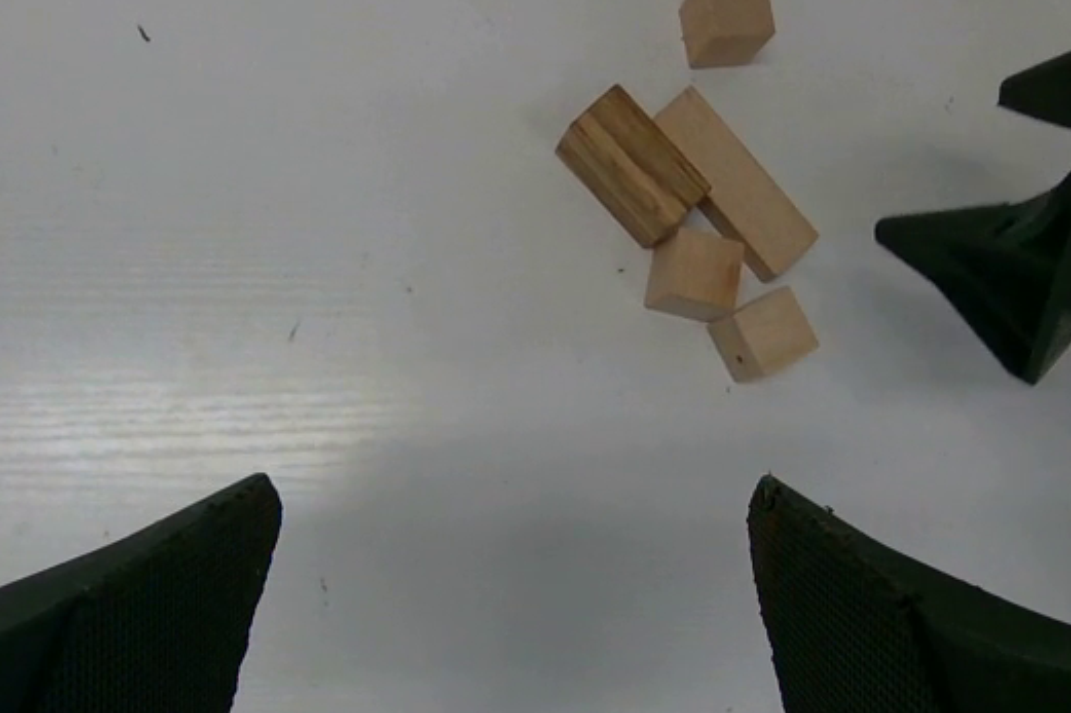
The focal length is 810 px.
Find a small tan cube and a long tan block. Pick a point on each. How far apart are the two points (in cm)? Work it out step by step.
Small tan cube: pixel (767, 333), depth ≈ 33.8 cm
Long tan block: pixel (749, 206), depth ≈ 35.7 cm
Offset across the image ≈ 5.8 cm
Depth offset = 35.7 − 33.8 = 1.9 cm
Distance = √(offset across the image² + depth offset²) = √(5.8² + 1.9²) = 6.1 cm
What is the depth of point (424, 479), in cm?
33.2
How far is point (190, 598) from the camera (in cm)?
11.5
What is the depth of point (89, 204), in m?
0.314
